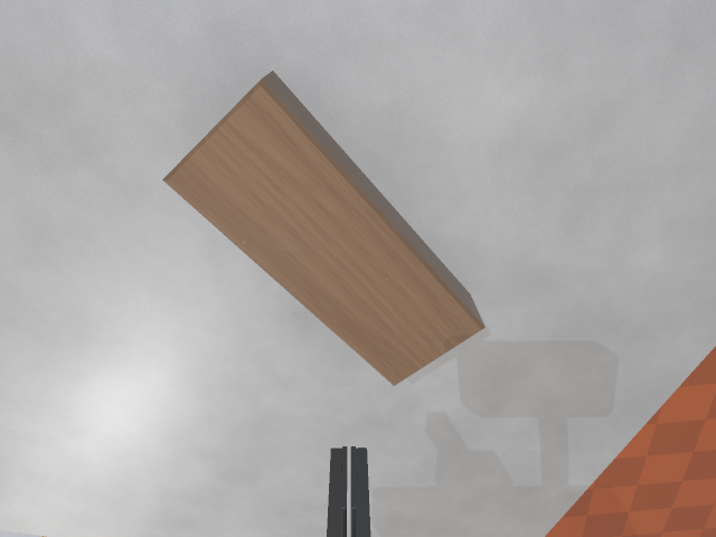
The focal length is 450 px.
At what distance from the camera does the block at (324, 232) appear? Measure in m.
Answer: 0.176
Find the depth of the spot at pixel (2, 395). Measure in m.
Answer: 0.254
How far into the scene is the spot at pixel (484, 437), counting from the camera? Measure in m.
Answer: 0.281
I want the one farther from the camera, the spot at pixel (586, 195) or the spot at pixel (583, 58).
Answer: spot at pixel (586, 195)
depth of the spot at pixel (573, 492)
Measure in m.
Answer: 0.310
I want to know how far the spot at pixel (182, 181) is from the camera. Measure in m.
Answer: 0.165
